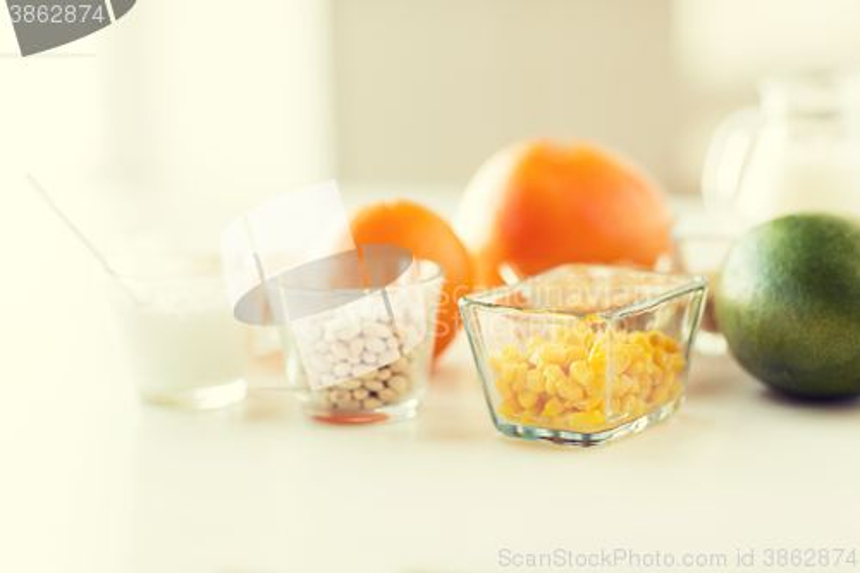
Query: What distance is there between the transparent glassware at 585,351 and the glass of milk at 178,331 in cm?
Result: 20.0 cm or so.
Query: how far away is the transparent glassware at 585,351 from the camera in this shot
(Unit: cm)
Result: It's 55.3 cm away.
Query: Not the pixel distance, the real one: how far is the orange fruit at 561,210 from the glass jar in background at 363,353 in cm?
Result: My estimate is 19.3 cm.
